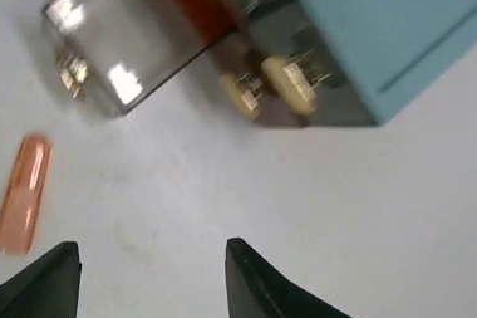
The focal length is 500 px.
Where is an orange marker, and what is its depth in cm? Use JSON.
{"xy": [14, 230], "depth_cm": 34.6}
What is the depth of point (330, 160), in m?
0.417
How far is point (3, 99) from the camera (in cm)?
34.7
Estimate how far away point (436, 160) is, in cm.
44.4
